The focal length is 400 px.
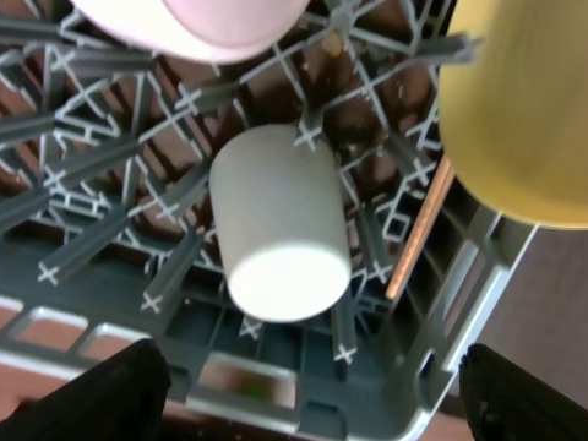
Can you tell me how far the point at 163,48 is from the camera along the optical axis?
0.536 ft

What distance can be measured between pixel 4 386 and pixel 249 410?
26.7cm

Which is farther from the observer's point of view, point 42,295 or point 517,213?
point 42,295

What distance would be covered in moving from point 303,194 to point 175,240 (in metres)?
0.14

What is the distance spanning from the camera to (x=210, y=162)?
0.864 ft

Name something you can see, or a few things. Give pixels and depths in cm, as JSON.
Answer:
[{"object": "grey dish rack", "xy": [41, 233], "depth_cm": 29.8}]

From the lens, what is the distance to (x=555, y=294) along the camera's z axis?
0.29m

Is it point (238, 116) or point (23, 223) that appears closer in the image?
point (238, 116)

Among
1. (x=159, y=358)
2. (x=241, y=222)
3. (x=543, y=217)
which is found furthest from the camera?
(x=241, y=222)

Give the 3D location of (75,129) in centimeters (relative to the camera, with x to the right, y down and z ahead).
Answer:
(-13.9, -5.8, 25.9)

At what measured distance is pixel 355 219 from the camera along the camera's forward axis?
0.854ft

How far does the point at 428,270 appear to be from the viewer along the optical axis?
10.15 inches

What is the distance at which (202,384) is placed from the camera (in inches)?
9.69

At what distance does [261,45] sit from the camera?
0.18 meters

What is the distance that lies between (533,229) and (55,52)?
0.901 ft

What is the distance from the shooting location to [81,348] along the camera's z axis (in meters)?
0.23

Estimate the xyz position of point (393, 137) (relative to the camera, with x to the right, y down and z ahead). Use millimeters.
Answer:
(57, -47, 225)

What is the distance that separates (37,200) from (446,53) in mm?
256
